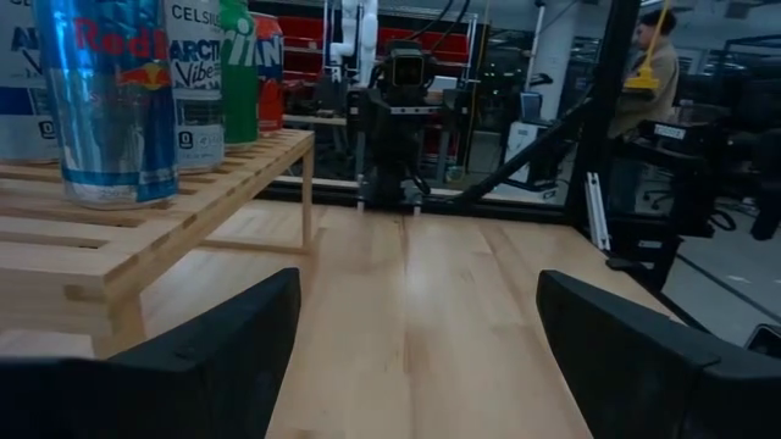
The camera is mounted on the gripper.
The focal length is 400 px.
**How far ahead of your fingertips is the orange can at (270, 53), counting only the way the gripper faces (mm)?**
347

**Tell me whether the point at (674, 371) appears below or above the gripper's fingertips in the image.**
below

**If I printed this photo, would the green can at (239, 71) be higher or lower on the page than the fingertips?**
higher

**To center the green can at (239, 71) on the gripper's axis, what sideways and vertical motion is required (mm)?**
left by 139; up by 63

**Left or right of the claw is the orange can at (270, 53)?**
left

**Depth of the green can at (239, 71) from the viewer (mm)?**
327

